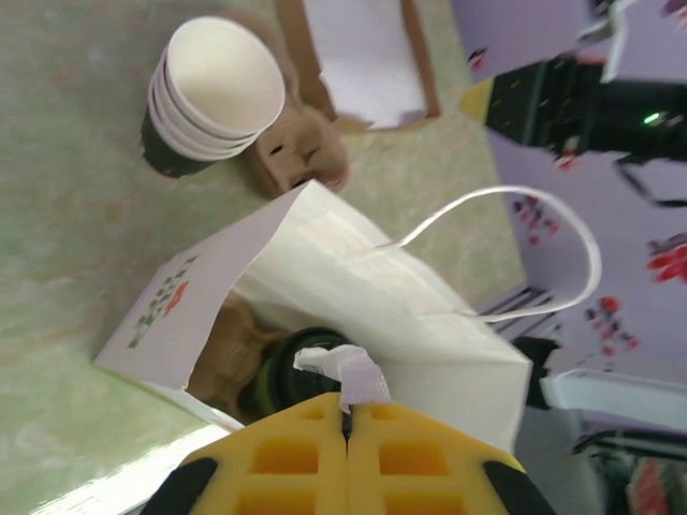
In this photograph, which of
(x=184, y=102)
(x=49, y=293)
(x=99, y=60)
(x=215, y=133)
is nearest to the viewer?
(x=184, y=102)

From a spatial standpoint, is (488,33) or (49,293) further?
(488,33)

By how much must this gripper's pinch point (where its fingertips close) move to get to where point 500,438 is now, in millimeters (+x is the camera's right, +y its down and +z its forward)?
(105, 92, 187)

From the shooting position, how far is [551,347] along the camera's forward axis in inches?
21.01

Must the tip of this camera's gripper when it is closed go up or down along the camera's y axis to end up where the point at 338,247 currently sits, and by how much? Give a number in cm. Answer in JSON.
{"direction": "up", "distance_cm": 3.6}

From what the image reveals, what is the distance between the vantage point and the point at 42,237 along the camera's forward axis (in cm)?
35.6

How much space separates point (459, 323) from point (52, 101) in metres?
0.40

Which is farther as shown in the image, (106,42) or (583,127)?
(106,42)

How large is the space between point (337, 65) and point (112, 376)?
17.67 inches

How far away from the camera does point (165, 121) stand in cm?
31.4

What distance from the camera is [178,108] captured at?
29.5 cm

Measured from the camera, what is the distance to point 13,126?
35.6 centimetres

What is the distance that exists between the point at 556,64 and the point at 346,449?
1.046 feet

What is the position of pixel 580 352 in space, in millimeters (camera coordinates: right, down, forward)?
(287, 116, 509)

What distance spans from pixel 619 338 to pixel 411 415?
849 millimetres

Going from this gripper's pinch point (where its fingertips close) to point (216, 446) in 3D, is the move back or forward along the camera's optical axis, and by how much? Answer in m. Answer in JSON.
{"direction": "back", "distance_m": 0.029}

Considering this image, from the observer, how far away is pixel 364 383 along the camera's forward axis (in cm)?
9.2

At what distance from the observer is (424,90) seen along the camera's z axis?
64.9 cm

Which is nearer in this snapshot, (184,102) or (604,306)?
(184,102)

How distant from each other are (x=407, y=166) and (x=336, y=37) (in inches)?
8.15

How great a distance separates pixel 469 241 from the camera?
70.9 cm

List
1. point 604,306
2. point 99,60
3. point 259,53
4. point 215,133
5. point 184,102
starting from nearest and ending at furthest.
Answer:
point 184,102 → point 215,133 → point 259,53 → point 99,60 → point 604,306

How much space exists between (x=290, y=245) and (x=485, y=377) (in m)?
0.17

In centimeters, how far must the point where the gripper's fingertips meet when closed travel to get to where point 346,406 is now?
1.3

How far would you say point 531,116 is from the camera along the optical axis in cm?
30.3

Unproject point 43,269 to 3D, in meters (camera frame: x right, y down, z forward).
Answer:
(-0.254, 0.011, 0.354)

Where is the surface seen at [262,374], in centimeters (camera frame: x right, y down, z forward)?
(-6.9, 10.0, 35.7)
